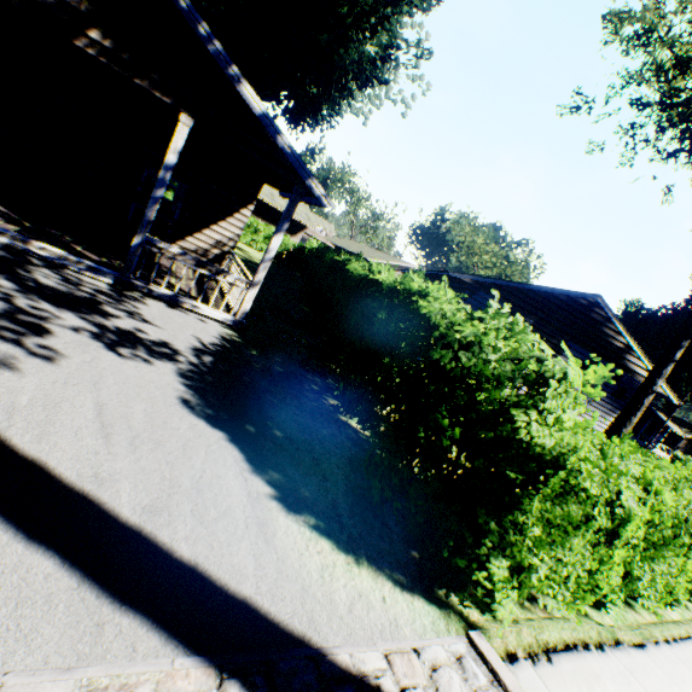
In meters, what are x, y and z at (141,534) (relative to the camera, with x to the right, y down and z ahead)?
(-1.61, 1.50, 3.04)

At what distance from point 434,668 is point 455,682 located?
0.20 meters

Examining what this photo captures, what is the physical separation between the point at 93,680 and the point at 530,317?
1863 centimetres

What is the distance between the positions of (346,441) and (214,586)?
380 centimetres

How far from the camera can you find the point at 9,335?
4672 mm

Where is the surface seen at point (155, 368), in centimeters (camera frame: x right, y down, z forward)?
(-276, 35, 565)

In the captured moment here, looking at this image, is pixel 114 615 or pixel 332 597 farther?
pixel 332 597

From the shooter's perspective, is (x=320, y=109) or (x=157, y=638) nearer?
(x=157, y=638)

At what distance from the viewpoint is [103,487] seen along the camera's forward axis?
3.28m

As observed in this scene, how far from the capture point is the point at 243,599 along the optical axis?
2.93 m

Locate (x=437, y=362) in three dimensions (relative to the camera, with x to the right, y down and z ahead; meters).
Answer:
(1.19, 0.23, 4.96)

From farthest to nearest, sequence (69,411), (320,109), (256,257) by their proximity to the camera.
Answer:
(256,257) > (320,109) > (69,411)

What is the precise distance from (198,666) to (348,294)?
10192 mm

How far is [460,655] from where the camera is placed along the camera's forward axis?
11.2 ft

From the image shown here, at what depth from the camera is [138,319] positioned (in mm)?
7046

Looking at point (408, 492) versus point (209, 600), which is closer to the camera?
point (209, 600)

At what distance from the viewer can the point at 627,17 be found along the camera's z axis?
1783cm

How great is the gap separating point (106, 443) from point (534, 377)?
4.49 metres

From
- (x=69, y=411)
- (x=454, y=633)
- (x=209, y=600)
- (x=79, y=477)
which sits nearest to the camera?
(x=209, y=600)

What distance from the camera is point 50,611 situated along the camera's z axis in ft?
7.45

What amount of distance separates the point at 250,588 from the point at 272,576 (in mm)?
248

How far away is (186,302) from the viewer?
28.8 ft

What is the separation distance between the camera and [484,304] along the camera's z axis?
17506mm
